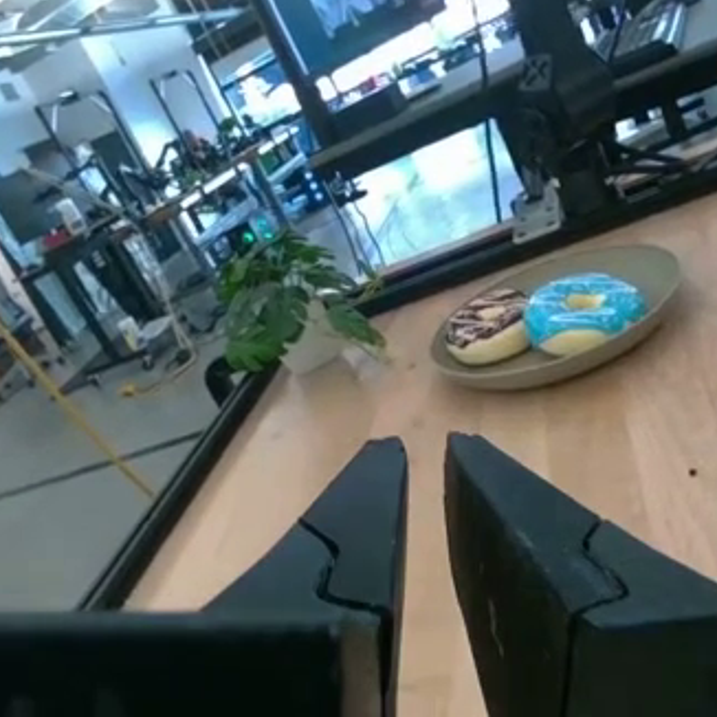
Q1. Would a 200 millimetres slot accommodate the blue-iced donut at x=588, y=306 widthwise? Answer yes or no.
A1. yes

